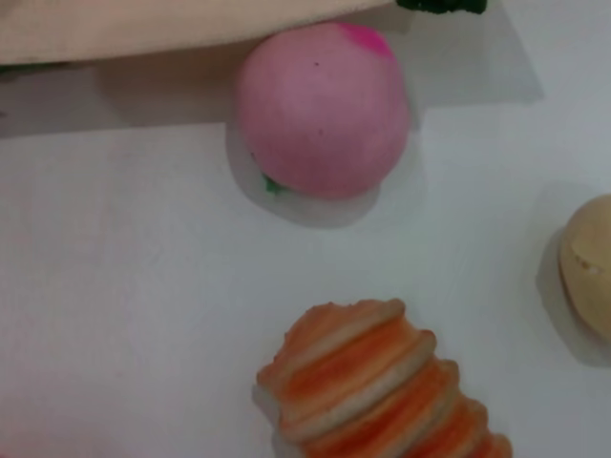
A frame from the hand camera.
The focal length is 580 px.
**Point to any bread. Answer "none" if you can't see it.**
column 383, row 386

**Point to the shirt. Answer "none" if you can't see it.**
none

**Where in the image can you see the pink ball? Answer "none" if you can't see it.**
column 323, row 108

